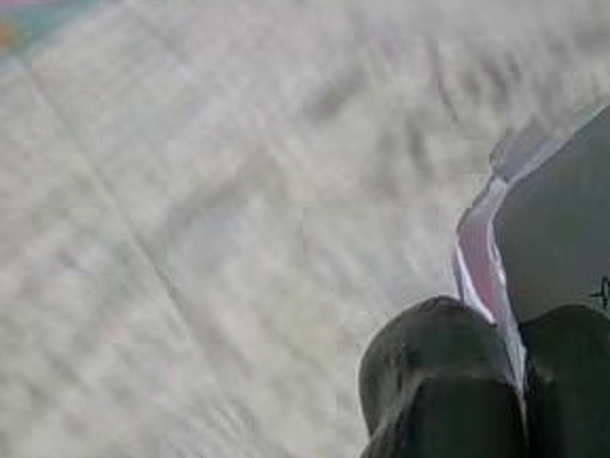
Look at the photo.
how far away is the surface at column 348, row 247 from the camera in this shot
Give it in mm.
about 419 mm

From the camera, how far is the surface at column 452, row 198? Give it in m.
about 0.443 m

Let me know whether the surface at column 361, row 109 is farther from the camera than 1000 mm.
no

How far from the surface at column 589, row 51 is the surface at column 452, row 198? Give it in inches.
about 8.1 in

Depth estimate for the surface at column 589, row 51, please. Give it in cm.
about 57.7 cm

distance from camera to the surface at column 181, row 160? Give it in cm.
about 51.8 cm

